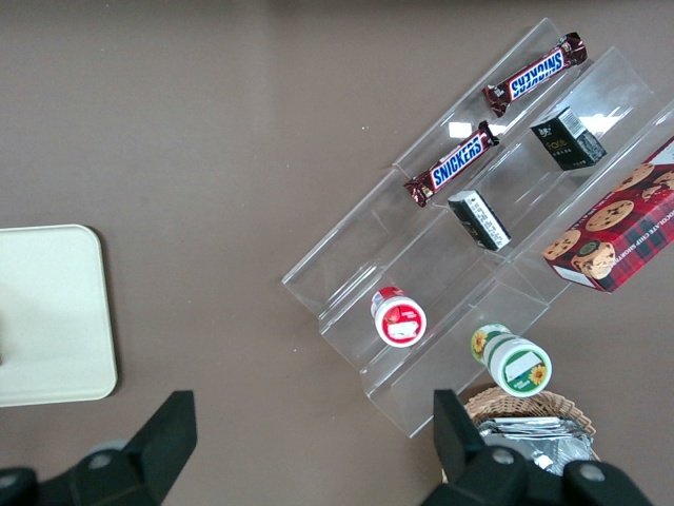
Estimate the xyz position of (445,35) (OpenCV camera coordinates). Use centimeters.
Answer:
(14.2, -29.7, 58.2)

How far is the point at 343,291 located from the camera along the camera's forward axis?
0.610 m

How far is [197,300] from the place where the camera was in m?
0.614

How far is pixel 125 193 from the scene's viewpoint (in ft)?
1.941

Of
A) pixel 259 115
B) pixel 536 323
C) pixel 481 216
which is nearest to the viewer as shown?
pixel 481 216

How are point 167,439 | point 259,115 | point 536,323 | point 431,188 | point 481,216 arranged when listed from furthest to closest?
point 536,323, point 259,115, point 431,188, point 481,216, point 167,439

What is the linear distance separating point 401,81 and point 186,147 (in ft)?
1.032

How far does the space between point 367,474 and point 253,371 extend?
0.243 metres

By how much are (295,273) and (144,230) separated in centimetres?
22.3

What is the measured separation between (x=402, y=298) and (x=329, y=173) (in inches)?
10.24

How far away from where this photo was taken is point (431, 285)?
61.2 centimetres

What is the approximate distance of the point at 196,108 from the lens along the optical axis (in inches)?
22.86

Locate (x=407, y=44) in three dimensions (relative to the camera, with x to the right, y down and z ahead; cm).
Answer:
(8.8, -28.4, 58.2)

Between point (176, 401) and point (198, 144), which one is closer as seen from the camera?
point (176, 401)

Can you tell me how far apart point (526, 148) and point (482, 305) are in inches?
9.60

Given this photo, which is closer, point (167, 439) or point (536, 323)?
point (167, 439)

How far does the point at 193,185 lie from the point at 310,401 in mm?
363

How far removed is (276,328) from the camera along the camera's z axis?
0.622 meters

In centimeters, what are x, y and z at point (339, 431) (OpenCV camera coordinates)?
(-0.6, 28.0, 64.5)

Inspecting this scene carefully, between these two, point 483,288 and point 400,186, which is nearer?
point 483,288

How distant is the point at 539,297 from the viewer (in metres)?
0.505

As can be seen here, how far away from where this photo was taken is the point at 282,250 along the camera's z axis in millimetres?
610

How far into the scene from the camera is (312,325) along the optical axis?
2.051 ft
